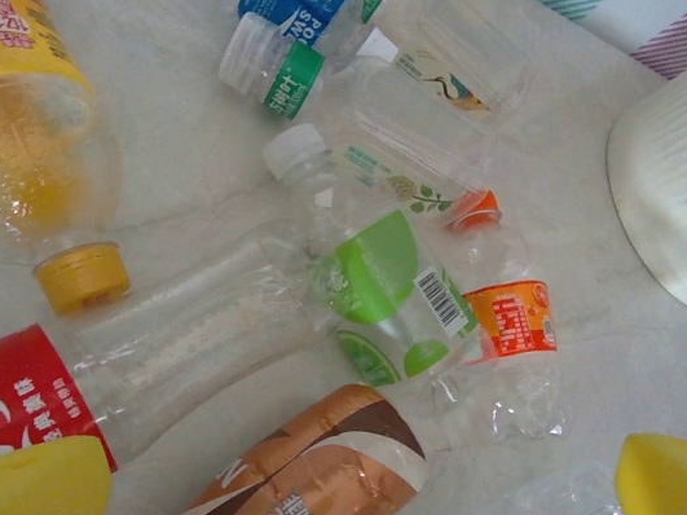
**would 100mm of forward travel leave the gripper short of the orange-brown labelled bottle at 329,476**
no

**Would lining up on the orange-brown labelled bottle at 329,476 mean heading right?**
no

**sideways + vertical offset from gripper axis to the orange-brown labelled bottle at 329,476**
left: 12mm; down: 88mm

